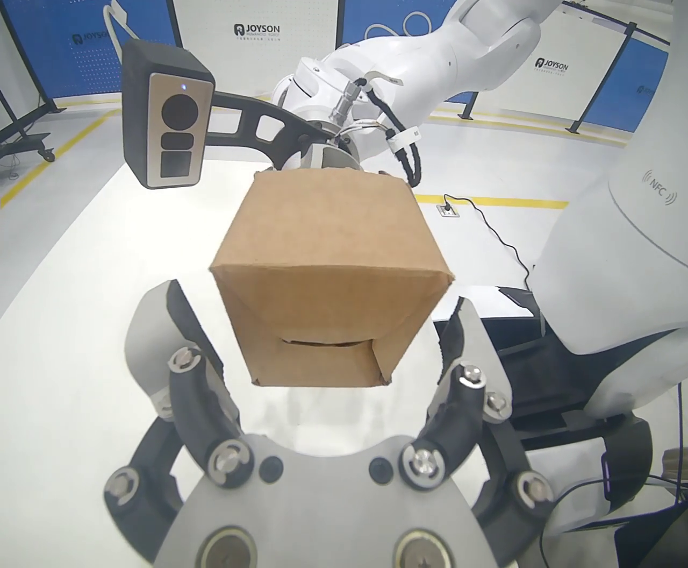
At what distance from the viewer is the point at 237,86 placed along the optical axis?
2497mm

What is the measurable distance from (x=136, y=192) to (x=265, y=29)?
268.7 cm

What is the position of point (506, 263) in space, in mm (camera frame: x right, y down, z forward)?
(955, -136, 1353)

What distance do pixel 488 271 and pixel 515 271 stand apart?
0.535ft

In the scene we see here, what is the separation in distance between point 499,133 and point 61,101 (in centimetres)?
465.2

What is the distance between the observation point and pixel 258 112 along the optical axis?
0.17 meters

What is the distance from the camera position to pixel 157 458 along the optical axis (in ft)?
0.22

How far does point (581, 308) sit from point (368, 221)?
0.38 m

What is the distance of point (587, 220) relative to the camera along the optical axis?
283 millimetres

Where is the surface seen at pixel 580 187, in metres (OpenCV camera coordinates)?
(2.110, -0.852, 2.008)

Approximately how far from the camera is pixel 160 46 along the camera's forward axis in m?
0.11

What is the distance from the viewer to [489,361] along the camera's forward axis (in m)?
0.09

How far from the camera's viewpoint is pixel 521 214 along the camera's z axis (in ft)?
5.48

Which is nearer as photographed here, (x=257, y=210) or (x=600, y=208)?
(x=257, y=210)

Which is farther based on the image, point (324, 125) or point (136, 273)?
point (136, 273)

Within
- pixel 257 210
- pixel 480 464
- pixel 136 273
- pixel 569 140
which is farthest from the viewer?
pixel 569 140

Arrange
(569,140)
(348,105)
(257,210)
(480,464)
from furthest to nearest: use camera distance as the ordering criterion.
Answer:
(569,140) > (480,464) > (348,105) > (257,210)

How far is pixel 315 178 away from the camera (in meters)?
0.12

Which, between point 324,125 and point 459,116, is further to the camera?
point 459,116

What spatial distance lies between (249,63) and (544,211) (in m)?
2.85

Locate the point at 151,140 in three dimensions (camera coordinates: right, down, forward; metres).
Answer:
(-0.090, -0.075, 0.124)

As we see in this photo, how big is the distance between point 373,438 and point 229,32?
127.16 inches

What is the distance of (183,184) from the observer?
153 mm
